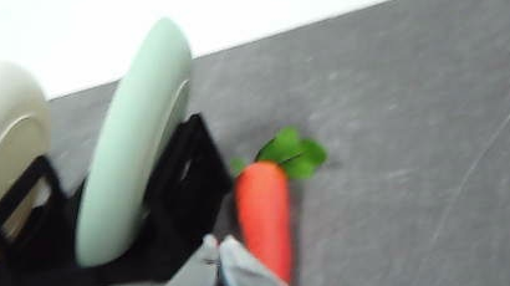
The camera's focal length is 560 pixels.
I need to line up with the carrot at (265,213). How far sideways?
1.3 in right.
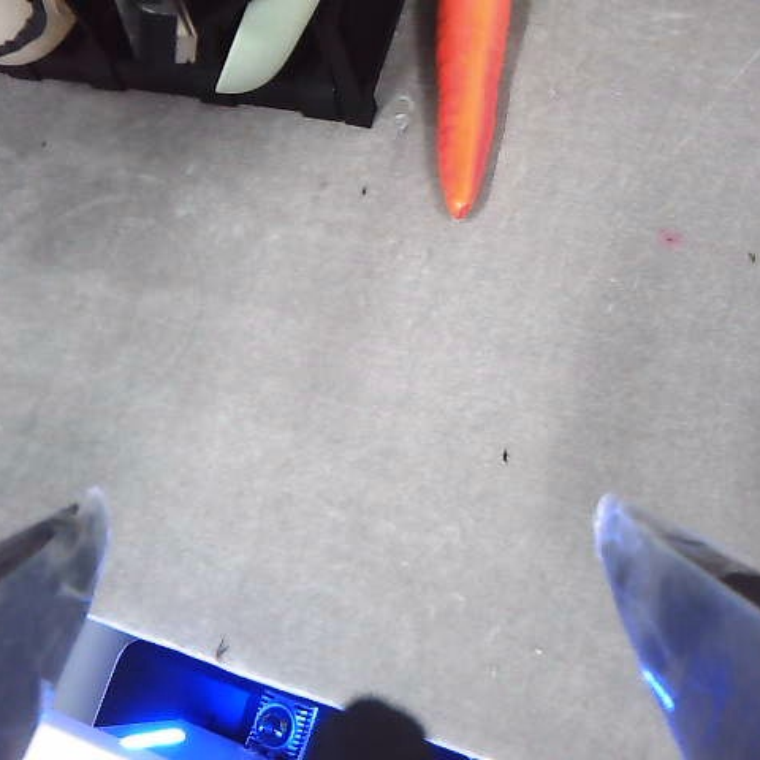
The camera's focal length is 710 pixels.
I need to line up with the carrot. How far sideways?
2.2 in right.
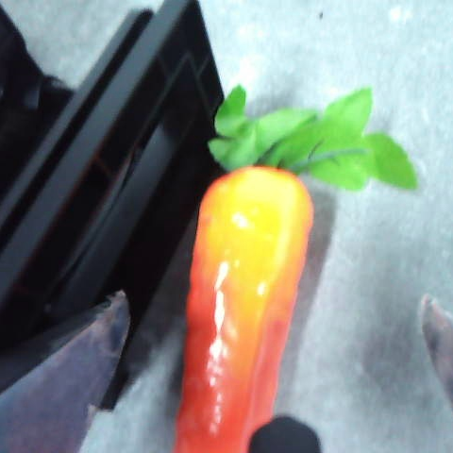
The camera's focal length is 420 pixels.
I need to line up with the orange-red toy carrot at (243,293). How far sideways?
0.4 in left.
